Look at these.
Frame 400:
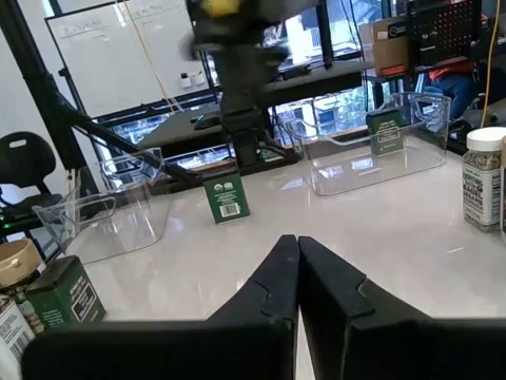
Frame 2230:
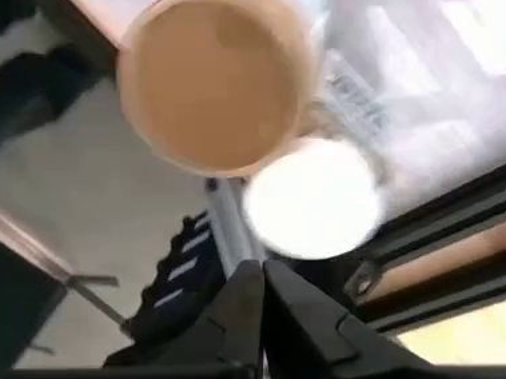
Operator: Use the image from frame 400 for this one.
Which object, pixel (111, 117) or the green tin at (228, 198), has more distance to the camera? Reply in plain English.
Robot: Pixel (111, 117).
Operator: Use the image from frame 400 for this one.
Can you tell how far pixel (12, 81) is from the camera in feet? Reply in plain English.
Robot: 10 ft.
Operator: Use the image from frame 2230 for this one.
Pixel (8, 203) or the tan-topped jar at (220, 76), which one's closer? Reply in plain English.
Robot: Looks like the tan-topped jar at (220, 76).
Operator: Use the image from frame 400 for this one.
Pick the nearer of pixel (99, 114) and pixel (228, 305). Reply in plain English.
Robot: Pixel (228, 305) is closer to the camera.
